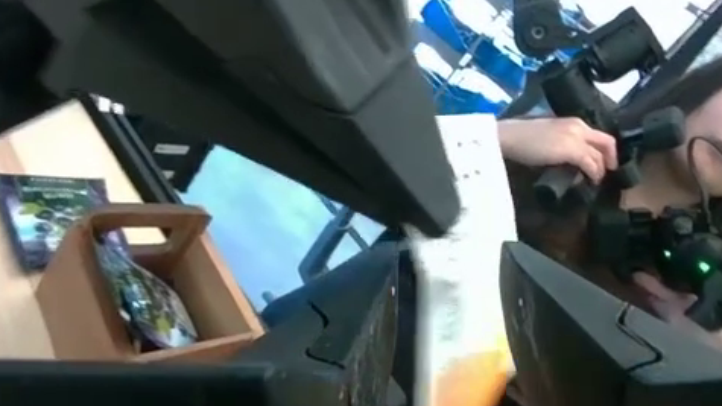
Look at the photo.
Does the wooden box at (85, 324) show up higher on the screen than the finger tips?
No.
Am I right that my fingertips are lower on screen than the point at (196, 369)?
No.
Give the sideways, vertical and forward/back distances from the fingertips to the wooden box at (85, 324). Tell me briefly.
Estimate: 151 millimetres left, 87 millimetres down and 91 millimetres forward.
